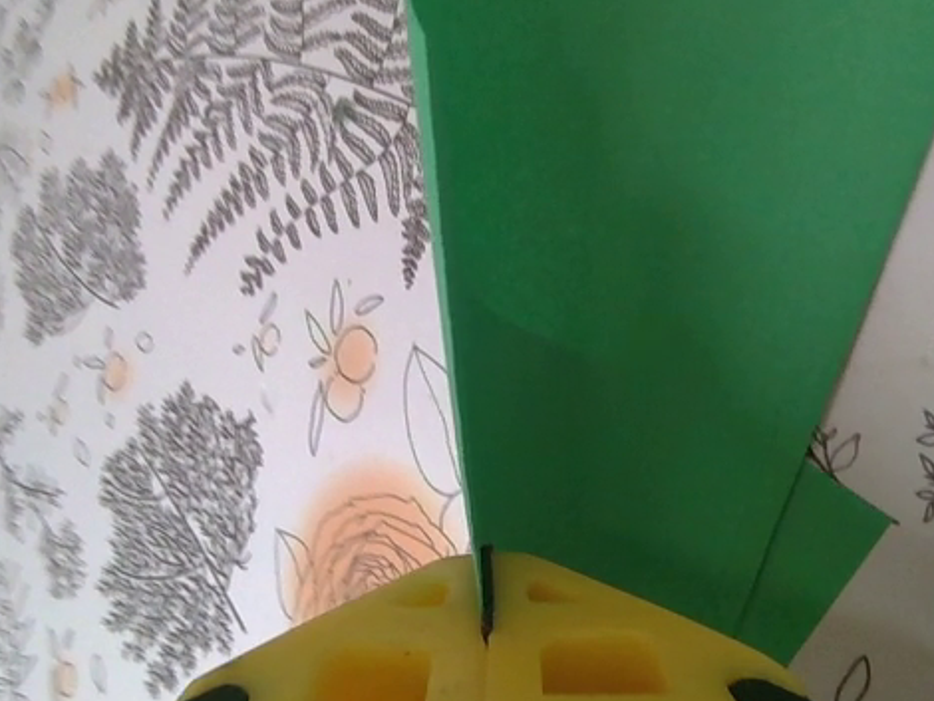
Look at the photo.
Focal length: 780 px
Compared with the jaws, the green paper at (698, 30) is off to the right.
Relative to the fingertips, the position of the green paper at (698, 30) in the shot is higher.
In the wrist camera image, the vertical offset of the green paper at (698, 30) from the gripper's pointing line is 6.0cm up.
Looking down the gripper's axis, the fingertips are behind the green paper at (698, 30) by 4.5cm.
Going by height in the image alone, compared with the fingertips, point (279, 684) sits lower.
